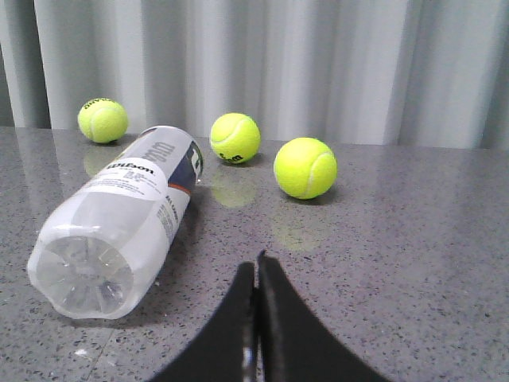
Relative to the hand, does the tennis ball seen at (305, 162) fall on the left or right?
Options: left | right
=> right
For this image, determine the depth of the tennis ball seen at (305, 162).
Options: 10.8 cm | 39.6 cm | 20.7 cm
=> 39.6 cm
